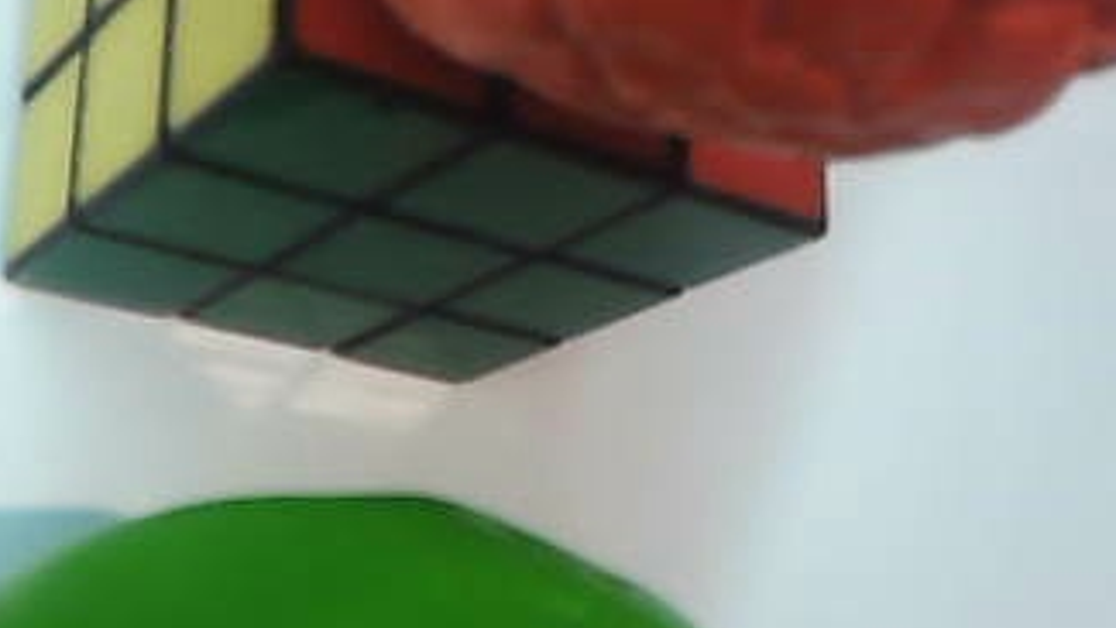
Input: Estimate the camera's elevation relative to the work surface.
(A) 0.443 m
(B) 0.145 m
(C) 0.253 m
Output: B
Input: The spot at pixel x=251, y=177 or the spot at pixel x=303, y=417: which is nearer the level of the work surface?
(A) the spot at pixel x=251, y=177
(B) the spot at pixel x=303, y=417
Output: B
